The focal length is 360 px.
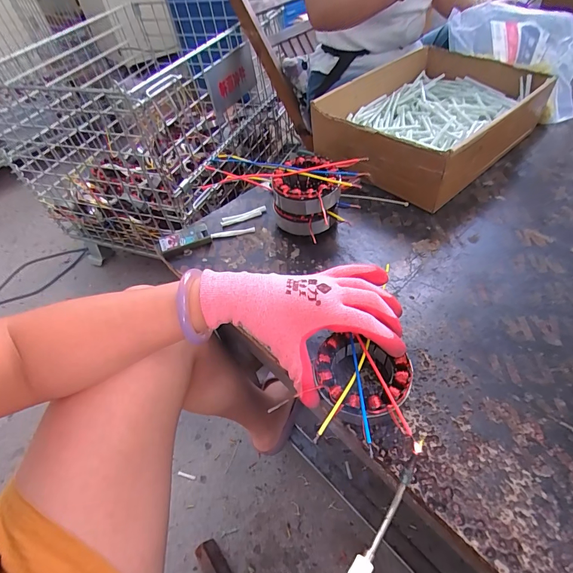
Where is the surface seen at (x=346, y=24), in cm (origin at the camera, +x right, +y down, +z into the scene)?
(13.8, -59.5, 81.3)

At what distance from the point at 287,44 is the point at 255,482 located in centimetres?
126.9

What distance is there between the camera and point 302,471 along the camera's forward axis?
80.5cm

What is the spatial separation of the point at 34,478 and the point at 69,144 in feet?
3.40

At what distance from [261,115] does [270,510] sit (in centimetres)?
122.0

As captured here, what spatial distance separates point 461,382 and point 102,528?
0.36m

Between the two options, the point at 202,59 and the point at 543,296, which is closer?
the point at 543,296

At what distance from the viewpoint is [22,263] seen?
57.15 inches

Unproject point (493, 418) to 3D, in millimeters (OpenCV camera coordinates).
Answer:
(185, 118, 307)

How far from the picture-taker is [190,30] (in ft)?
4.95

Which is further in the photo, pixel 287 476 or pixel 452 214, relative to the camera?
pixel 287 476

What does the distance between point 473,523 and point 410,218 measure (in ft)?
1.18

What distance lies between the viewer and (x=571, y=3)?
0.87 metres

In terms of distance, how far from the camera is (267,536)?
73.3cm

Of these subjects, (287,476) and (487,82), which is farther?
(287,476)

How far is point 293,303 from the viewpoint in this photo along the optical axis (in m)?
0.30

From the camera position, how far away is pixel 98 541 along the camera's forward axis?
1.069 ft

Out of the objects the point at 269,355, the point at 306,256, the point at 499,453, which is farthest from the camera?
the point at 306,256

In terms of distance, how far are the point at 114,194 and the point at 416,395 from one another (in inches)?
41.62

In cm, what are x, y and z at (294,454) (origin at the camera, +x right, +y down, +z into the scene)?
(2.0, 39.9, 83.3)

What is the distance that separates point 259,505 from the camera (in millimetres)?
772

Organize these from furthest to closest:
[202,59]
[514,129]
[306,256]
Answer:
[202,59], [514,129], [306,256]

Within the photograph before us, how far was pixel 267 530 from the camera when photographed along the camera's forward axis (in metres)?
0.74
